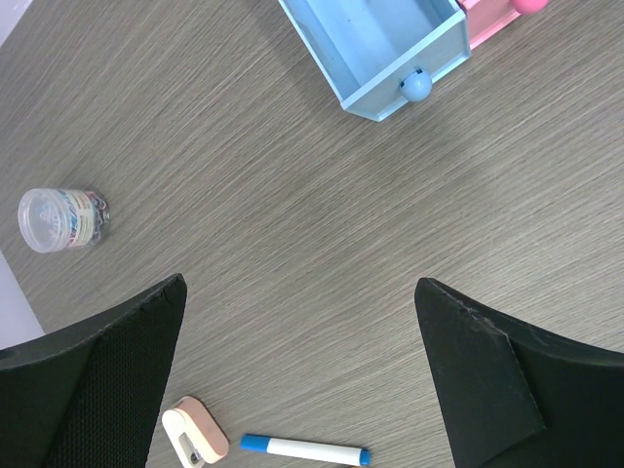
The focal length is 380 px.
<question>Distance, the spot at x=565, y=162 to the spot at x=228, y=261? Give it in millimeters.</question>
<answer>Close to 267 mm.</answer>
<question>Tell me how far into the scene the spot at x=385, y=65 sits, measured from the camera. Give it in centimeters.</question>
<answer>I'd say 27.1 cm.</answer>
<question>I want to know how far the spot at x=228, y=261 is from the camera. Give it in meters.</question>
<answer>0.343 m, roughly.</answer>
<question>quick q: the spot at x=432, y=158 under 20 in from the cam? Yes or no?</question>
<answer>yes</answer>
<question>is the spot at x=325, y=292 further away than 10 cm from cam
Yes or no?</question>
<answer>yes</answer>
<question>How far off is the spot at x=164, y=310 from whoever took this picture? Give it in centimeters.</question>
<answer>Somewhere near 12.6 cm.</answer>
